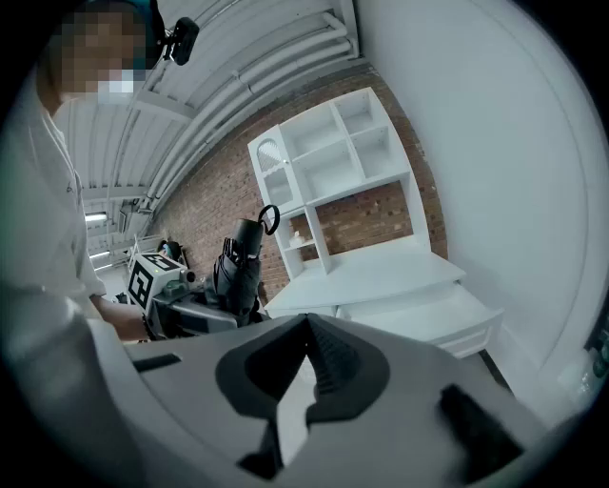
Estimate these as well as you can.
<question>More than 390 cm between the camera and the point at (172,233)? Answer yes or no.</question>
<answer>no</answer>
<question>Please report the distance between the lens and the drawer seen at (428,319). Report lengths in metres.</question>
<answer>0.426</answer>
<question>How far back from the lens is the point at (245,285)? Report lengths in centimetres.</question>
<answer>17.8</answer>
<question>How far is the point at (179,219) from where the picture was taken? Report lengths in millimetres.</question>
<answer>2055</answer>
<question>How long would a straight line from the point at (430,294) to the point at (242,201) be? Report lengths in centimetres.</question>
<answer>176.5</answer>
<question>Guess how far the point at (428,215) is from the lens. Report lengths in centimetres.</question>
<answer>95.5</answer>
